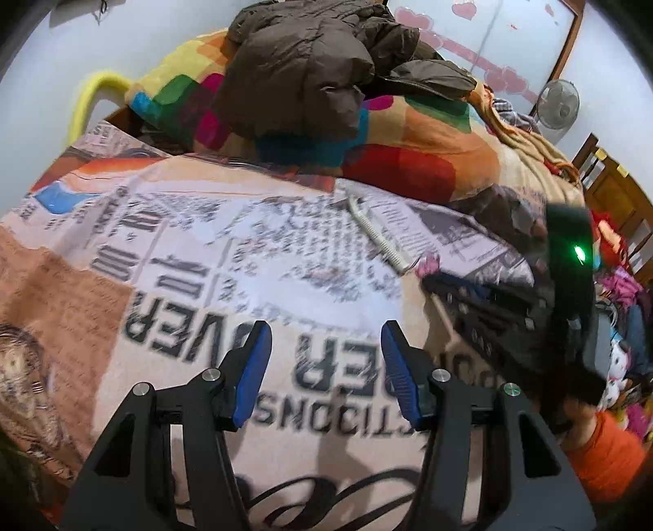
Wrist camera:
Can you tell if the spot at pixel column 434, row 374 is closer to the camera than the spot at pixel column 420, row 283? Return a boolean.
True
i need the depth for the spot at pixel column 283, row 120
24.8 cm
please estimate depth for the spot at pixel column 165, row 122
37.1 cm
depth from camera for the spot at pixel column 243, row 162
27.9 cm
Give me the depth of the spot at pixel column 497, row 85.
125.6 cm
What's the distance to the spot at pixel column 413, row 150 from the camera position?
33.4 cm
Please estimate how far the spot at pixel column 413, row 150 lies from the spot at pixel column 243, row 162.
24.4 cm
